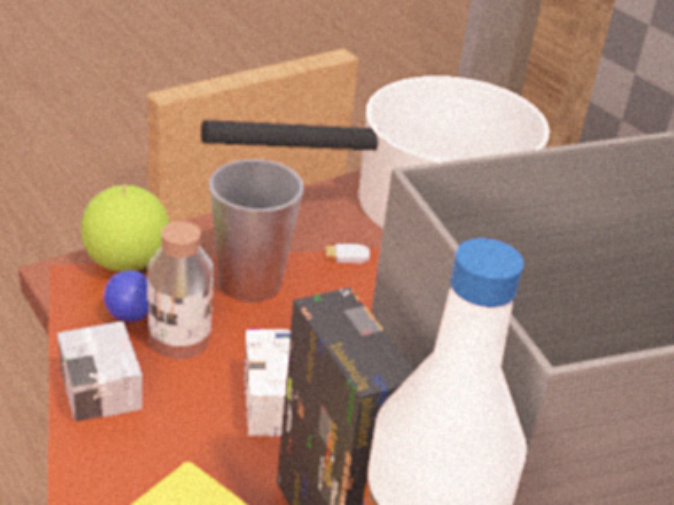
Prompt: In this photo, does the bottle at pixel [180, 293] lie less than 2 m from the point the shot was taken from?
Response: Yes.

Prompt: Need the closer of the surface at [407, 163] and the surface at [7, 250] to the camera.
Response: The surface at [407, 163].

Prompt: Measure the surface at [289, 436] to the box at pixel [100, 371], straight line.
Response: 0.161 m.

